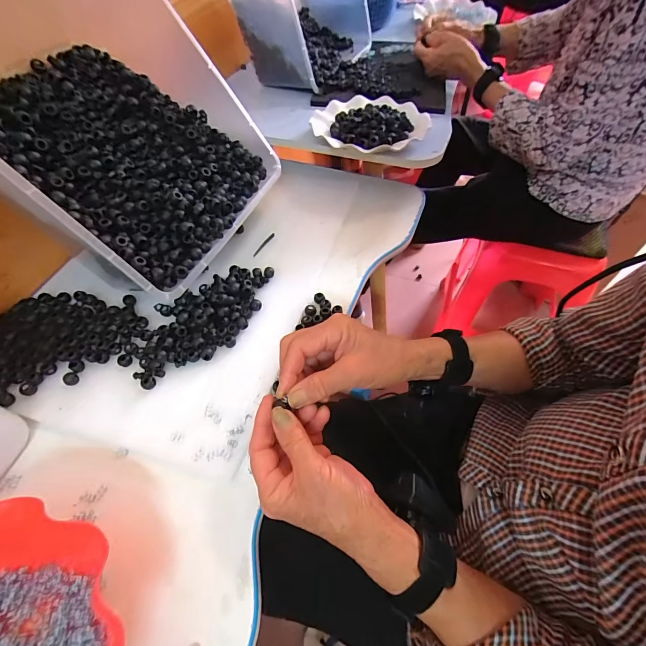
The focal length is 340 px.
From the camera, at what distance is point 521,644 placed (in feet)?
0.737

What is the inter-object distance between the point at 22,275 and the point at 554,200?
89.3 centimetres

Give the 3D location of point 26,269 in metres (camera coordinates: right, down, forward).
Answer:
(-0.421, -0.073, 0.520)

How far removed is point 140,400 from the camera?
39.3 centimetres

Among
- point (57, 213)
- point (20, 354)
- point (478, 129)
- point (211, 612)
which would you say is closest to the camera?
point (211, 612)

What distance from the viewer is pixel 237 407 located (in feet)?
1.269

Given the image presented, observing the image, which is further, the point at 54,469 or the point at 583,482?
the point at 54,469

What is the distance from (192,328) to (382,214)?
0.356 meters

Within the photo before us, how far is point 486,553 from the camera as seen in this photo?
0.308 m

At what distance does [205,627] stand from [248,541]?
6.8 cm

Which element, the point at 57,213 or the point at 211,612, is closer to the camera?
the point at 211,612

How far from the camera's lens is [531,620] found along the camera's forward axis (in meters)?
0.238

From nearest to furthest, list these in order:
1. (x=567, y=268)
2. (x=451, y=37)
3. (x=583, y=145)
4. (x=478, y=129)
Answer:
(x=583, y=145) < (x=451, y=37) < (x=567, y=268) < (x=478, y=129)

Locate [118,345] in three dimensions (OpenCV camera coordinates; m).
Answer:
(-0.254, 0.032, 0.438)

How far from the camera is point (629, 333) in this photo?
10.64 inches

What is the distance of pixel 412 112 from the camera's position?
58.2cm

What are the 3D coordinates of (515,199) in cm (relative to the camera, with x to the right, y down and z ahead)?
(41.8, -26.4, 72.5)

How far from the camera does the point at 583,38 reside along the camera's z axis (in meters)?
0.523

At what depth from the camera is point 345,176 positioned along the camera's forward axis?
0.634 metres

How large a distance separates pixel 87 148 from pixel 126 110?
8.9 cm

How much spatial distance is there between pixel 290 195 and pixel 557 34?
0.684 m

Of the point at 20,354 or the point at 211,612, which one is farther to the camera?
the point at 20,354

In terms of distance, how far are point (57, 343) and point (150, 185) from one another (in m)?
0.228
